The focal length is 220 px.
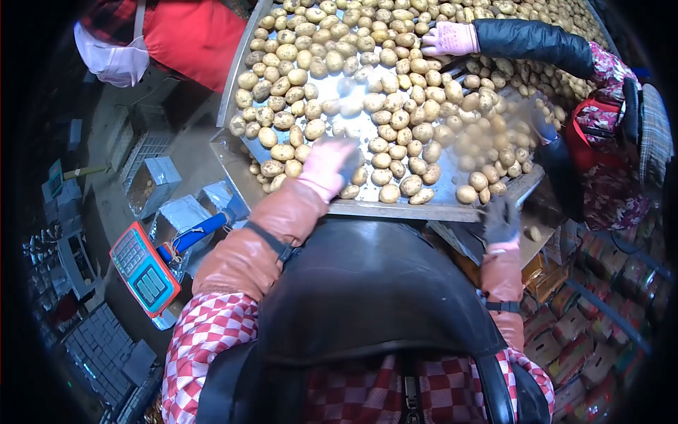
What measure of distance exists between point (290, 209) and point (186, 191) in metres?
1.713

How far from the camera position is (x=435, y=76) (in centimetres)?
42.2

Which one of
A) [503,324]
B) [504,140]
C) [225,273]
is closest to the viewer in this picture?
[225,273]

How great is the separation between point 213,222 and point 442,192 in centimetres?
91.4

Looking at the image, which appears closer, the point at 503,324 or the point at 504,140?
the point at 503,324

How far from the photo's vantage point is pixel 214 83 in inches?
22.13

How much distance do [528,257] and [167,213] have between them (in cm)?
154.4

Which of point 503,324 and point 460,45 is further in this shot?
point 460,45

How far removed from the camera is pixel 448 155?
537 mm

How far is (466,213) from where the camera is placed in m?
0.518

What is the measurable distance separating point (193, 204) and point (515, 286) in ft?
4.529

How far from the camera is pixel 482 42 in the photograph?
306 mm

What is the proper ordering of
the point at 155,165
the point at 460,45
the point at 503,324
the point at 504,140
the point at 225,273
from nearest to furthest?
1. the point at 225,273
2. the point at 503,324
3. the point at 460,45
4. the point at 504,140
5. the point at 155,165

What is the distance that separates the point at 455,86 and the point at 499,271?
0.424m

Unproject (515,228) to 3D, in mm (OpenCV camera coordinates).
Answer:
(369, 36, 393)

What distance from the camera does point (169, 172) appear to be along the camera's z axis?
1.205 meters

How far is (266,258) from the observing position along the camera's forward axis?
324mm

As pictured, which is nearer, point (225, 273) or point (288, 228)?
point (225, 273)

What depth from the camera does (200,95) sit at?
124.3cm

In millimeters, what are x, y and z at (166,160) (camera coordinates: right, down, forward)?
(-1497, -414, 1214)

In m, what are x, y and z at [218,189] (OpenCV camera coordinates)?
(-0.780, -0.130, 1.081)

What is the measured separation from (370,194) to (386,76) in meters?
0.303

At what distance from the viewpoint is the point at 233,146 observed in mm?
722
